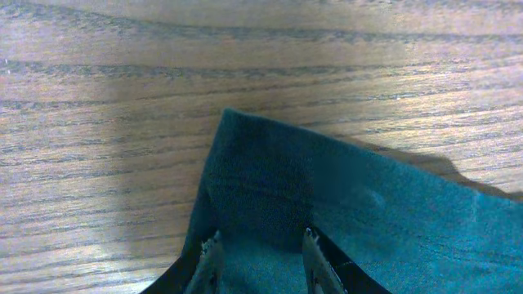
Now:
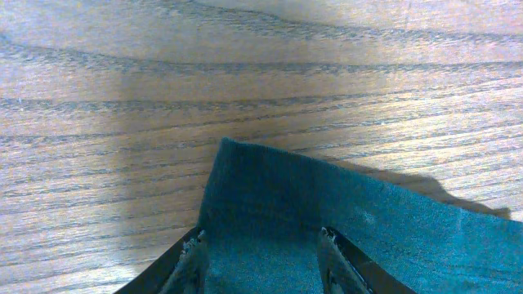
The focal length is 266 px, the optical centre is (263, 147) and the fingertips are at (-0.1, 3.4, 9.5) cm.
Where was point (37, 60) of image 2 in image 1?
[25, 17]
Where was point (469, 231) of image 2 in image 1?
[483, 215]
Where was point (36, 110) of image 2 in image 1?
[24, 73]
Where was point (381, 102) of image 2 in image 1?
[397, 75]
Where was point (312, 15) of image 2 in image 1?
out of view
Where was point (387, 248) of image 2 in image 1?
[396, 231]
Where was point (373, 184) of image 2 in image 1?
[384, 163]
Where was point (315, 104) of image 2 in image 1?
[326, 75]
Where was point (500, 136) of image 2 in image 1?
[522, 116]
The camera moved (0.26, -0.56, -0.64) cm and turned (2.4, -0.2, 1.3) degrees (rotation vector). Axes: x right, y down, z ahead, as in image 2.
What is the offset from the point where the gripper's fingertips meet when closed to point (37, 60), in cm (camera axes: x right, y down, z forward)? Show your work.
Match in image 1: (25, 17)
Lens distortion: small
Without the rotation = (25, 17) rotated by (-2.4, 0.2, -1.3) degrees = (28, 36)
Shift in y = 36 - 60 = -24 px
Pixels from centre = 36 - 147 = -111 px
Depth = (focal length * move down - pixels from centre * move ahead) / shift = (266 * (-0.56) - (-111) * (-0.64)) / (-24) = (-148.96 - 71.04) / (-24) = -220 / (-24) = 9.2 cm
Right of the camera = (x - centre x) * depth / focal length = (37 - 263) * 9.2 / 266 = -7.8 cm
Down from the camera = (y - centre y) * depth / focal length = (60 - 147) * 9.2 / 266 = -3.0 cm
From the fingertips = (right, down, depth) - fingertips = (-7.8, -3.0, 9.2) - (-0.1, 3.4, 9.5) = (-7.7, -6.4, -0.3) cm
If I closed now, would that point be between the fingertips? no
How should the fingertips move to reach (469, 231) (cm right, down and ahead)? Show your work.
Match in image 1: (483, 215)
Lens distortion: small
Without the rotation = (483, 215) rotated by (-2.4, 0.2, -1.3) degrees = (489, 222)
Shift in x = 489 - 469 = 20 px
Pixels from centre = 489 - 263 = 226 px
Depth = (focal length * move right - pixels from centre * move ahead) / shift = (266 * 0.26 - 226 * (-0.64)) / 20 = (69.16 - (-144.64)) / 20 = 213.8 / 20 = 10.7 cm
Right of the camera = (x - centre x) * depth / focal length = (469 - 263) * 10.7 / 266 = 8.3 cm
Down from the camera = (y - centre y) * depth / focal length = (231 - 147) * 10.7 / 266 = 3.4 cm
From the fingertips = (right, down, depth) - fingertips = (8.3, 3.4, 10.7) - (-0.1, 3.4, 9.5) = (8.4, 0.0, 1.2) cm
If I closed now, would that point be between the fingertips? no
